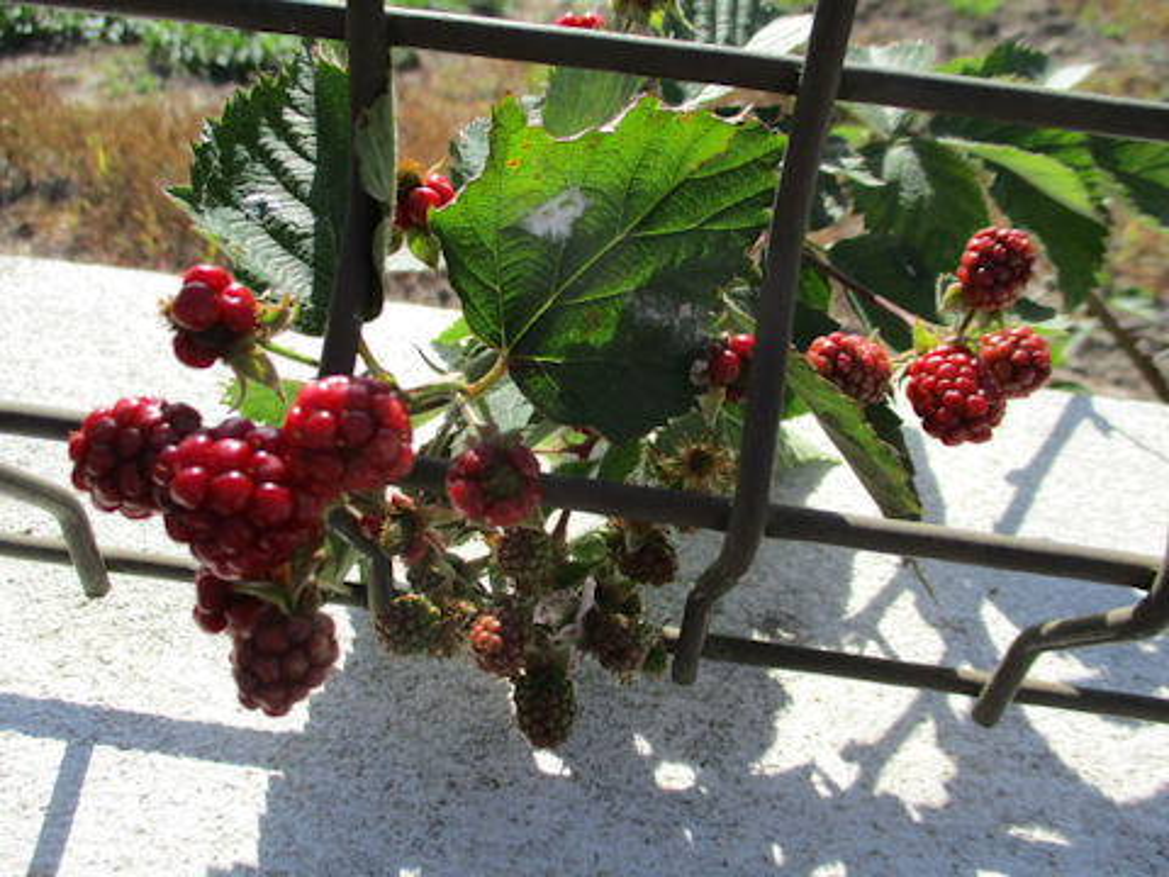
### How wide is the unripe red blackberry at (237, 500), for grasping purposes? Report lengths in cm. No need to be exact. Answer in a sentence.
I'd say 2cm.

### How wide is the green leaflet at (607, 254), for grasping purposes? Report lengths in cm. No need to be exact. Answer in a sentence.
I'd say 6cm.

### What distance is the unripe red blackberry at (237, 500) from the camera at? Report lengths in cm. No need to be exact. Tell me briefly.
Somewhere near 26cm.

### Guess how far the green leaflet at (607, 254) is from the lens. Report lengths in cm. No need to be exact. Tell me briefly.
31cm or so.

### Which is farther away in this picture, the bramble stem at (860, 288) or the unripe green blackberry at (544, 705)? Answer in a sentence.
The bramble stem is more distant.

